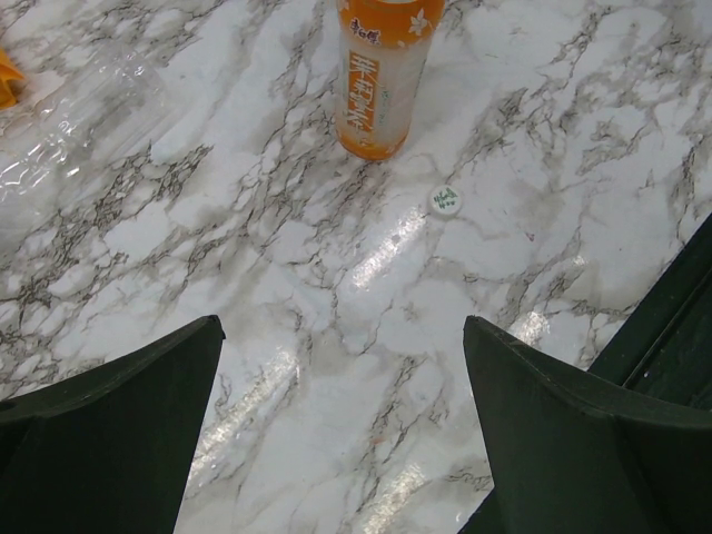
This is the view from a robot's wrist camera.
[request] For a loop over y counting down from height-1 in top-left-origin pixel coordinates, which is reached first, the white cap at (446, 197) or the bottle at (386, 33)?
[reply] The white cap
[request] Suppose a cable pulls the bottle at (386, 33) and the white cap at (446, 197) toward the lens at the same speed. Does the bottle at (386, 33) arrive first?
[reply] Yes
